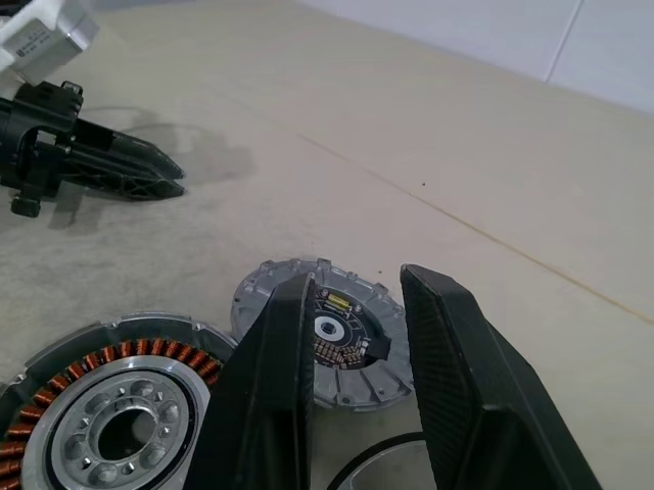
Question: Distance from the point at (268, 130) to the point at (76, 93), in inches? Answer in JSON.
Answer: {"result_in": 5.8}

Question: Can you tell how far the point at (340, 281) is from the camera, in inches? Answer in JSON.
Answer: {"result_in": 8.1}

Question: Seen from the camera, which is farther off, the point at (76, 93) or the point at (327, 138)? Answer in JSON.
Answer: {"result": "point at (327, 138)"}

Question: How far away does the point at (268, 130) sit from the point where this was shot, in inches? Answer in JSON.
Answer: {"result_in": 13.6}

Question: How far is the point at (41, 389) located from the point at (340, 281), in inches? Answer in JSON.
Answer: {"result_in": 5.2}

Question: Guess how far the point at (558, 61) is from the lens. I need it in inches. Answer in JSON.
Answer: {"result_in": 19.6}

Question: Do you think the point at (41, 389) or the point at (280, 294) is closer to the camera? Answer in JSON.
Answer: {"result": "point at (280, 294)"}

